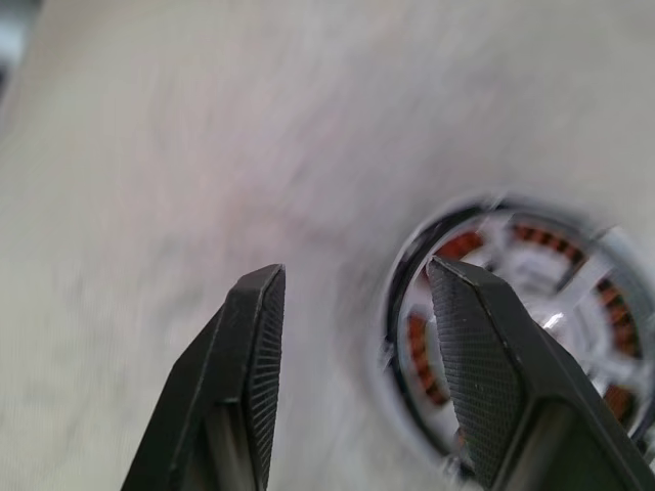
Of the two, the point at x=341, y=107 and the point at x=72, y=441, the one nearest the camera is the point at x=72, y=441.
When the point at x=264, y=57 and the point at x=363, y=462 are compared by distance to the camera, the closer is the point at x=363, y=462.
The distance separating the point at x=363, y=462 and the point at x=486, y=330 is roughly 82 mm.
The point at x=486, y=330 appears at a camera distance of 69 mm.
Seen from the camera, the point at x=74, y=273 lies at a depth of 146 mm.
